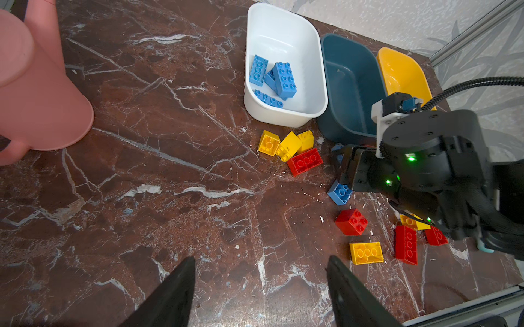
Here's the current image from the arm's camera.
In which direction, left or right, would the yellow block at 366,252 need to slide to be horizontally centred in this wrist-camera image?
A) right B) left
-> B
Picture-wise, does getting the small yellow brick at 270,140 to the yellow block at 366,252 require moving it down or up?
A) down B) up
-> A
which way do i move the gripper sideways to line up with the small yellow brick at 270,140?
A) right B) left
-> A
